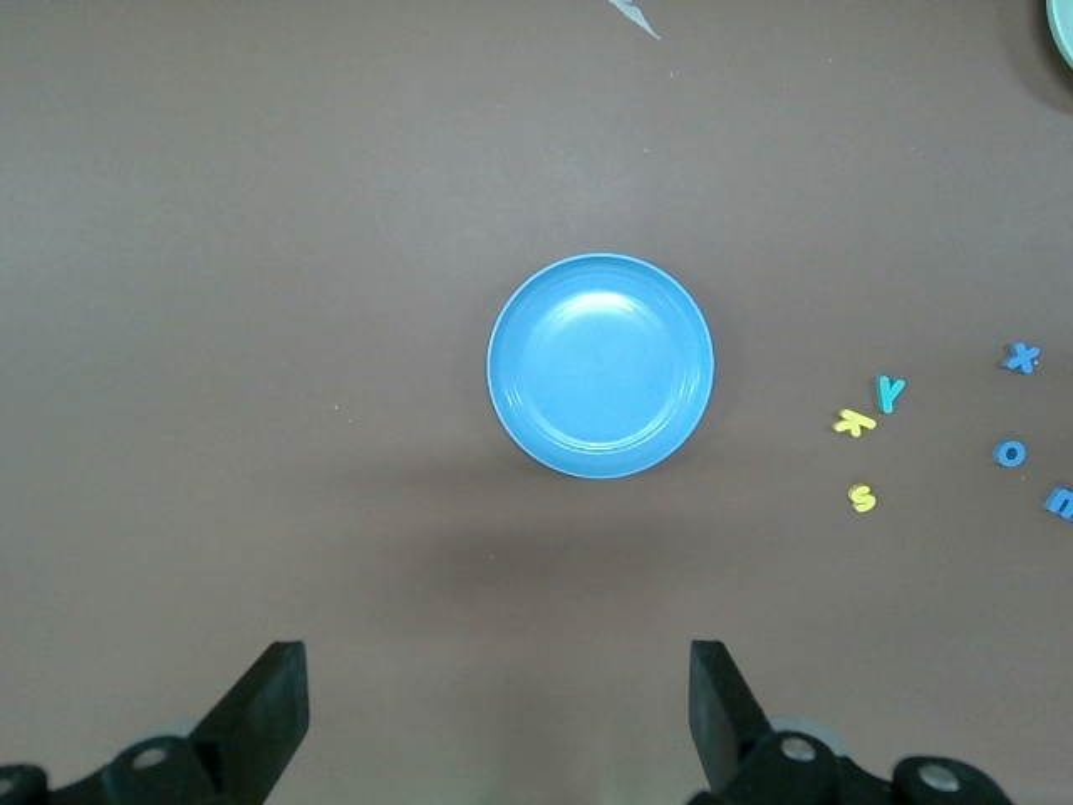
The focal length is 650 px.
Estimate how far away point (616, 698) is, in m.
0.640
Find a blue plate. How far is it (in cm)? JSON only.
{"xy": [601, 356], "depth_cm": 58.4}
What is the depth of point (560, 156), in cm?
56.4
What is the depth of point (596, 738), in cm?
64.7
